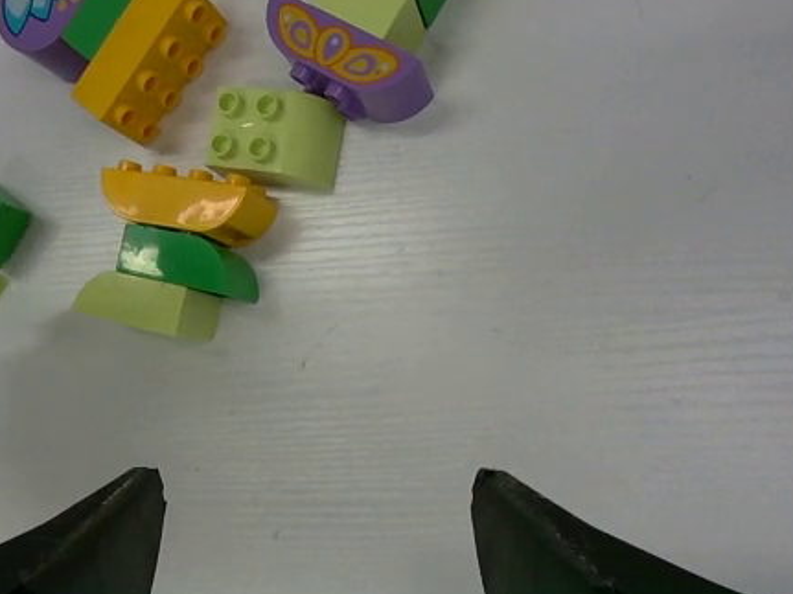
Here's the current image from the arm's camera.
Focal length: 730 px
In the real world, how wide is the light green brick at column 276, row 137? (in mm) Looks like 34 mm.
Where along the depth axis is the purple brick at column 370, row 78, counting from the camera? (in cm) Its depth is about 25 cm.
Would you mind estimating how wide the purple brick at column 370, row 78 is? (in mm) About 24 mm across.
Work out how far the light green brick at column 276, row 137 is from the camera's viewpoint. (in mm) The light green brick at column 276, row 137 sits about 269 mm away.
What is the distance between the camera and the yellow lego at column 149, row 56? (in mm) Its depth is about 276 mm.
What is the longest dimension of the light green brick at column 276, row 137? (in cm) I'd guess 5 cm.
